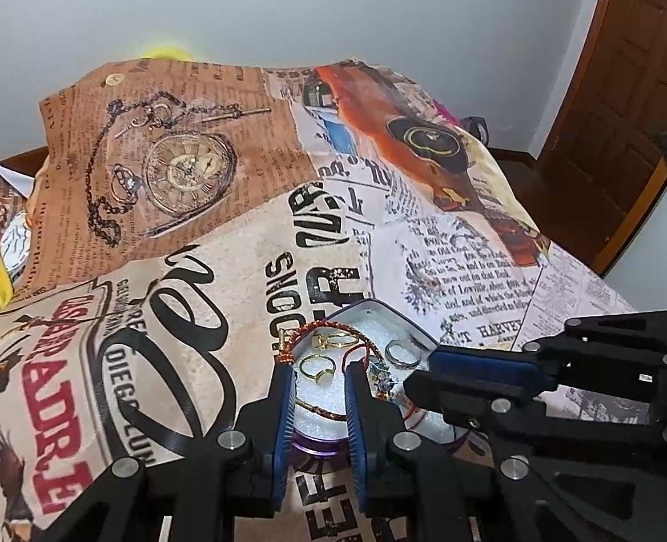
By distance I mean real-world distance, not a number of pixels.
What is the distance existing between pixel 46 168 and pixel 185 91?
252 millimetres

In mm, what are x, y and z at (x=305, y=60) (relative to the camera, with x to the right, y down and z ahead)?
(-101, -824, 1193)

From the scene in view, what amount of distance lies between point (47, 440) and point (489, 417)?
22.1 cm

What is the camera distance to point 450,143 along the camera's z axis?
0.598m

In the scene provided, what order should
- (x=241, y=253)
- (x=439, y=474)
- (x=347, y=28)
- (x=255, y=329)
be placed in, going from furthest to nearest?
(x=347, y=28), (x=241, y=253), (x=255, y=329), (x=439, y=474)

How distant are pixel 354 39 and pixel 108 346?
4.633ft

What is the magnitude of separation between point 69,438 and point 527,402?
22.0 centimetres

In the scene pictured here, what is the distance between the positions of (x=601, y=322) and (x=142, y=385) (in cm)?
24.1

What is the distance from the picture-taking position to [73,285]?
32.0 cm

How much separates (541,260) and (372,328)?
223 millimetres

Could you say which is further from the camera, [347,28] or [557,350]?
[347,28]

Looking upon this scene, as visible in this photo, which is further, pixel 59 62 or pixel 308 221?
pixel 59 62

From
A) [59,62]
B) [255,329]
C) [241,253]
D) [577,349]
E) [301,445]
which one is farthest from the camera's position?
[59,62]

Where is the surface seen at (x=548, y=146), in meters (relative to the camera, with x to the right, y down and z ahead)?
(1.322, -0.775, 1.769)

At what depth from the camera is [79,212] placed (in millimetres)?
369

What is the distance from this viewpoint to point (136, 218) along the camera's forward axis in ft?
1.238

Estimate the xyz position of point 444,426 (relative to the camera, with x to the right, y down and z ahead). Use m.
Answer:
(0.054, 0.074, 0.150)

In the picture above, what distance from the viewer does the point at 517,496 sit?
0.056 metres

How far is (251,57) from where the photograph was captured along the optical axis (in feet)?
3.653

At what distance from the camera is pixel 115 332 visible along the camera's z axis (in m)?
0.185

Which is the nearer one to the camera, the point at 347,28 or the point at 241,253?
the point at 241,253

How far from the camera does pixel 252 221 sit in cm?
30.0

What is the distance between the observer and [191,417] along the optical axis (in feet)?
0.587
